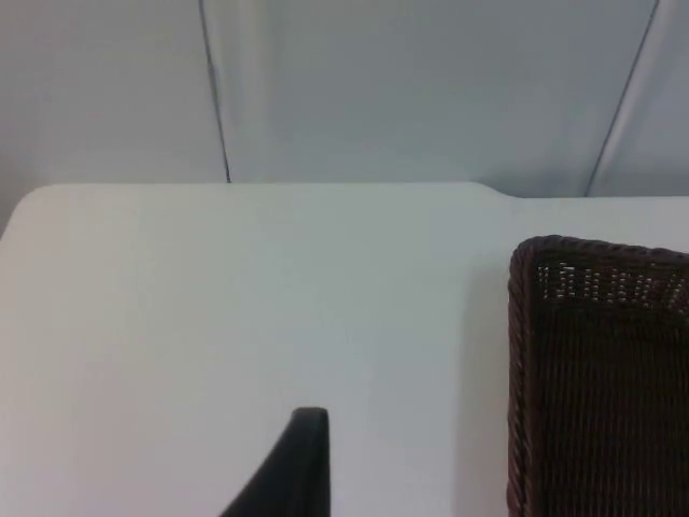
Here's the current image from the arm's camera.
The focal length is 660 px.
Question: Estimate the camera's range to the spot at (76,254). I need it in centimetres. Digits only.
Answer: 63.1

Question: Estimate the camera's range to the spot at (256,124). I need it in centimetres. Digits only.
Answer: 65.4

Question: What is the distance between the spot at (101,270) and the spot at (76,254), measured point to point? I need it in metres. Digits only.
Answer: 0.034

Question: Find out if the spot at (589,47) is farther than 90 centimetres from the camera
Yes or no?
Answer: No

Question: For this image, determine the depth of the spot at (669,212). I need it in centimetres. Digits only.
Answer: 69.8

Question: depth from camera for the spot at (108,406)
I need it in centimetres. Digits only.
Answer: 52.3

